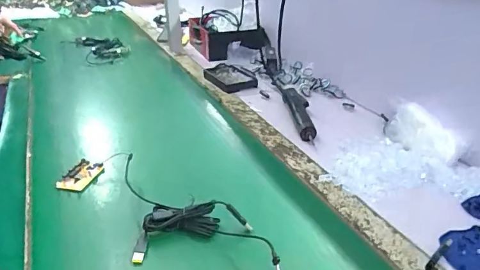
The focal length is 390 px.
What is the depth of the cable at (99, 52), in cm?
132.9
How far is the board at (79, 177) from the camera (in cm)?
64.9
